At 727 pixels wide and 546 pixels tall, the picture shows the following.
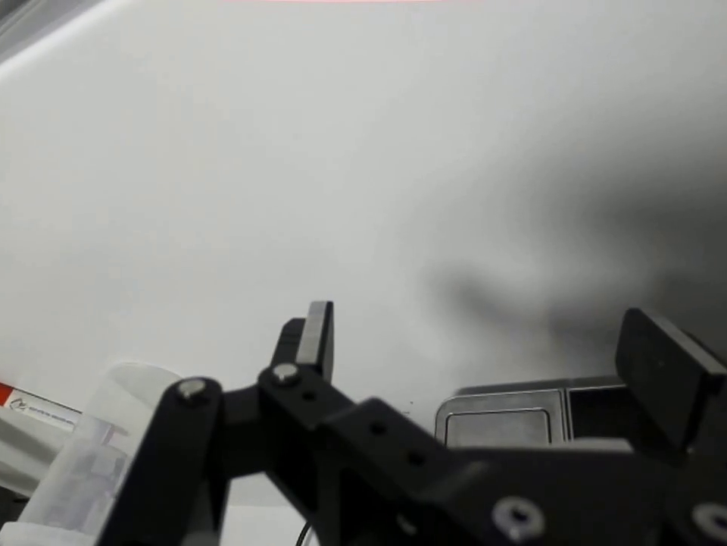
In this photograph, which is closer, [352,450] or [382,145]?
[352,450]

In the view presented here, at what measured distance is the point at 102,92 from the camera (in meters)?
0.202

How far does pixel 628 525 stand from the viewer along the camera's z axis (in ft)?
0.250

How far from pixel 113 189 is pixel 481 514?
231 mm

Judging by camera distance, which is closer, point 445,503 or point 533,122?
point 445,503

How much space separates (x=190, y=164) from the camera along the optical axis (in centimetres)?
22.5

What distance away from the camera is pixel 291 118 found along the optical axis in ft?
0.651

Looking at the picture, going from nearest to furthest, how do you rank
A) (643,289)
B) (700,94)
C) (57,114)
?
(700,94) → (57,114) → (643,289)

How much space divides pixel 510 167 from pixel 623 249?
68 mm

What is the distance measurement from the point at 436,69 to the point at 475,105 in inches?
0.77

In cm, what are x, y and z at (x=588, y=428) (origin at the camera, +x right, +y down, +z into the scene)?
(12.0, 8.3, 27.9)

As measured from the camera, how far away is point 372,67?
0.178 meters

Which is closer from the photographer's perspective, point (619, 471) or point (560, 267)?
point (619, 471)

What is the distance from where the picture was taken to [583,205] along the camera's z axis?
0.689 ft

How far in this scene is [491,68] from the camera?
172 mm

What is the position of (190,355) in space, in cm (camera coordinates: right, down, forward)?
(-12.4, 5.9, 36.9)

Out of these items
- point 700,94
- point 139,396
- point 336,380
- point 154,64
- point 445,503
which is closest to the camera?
point 445,503

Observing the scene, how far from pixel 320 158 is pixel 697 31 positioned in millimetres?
131

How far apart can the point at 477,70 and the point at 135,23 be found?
0.388ft

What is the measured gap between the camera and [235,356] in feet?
1.176

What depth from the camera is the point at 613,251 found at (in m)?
0.228

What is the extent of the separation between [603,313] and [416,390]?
0.141 m

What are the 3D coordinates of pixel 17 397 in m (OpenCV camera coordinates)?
(-0.322, 0.116, 0.477)
